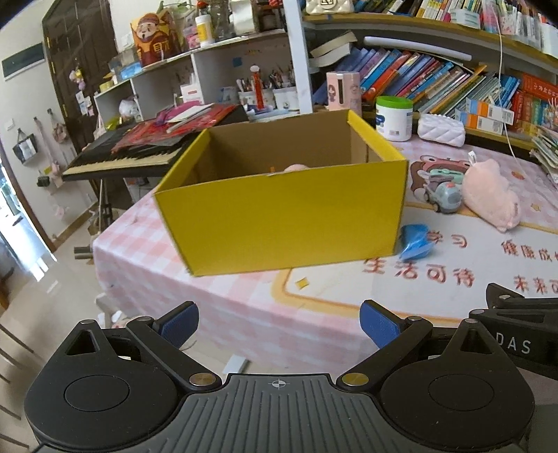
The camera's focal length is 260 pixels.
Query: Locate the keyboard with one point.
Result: x=122, y=157
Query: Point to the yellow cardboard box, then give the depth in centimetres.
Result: x=283, y=216, 24.7 centimetres
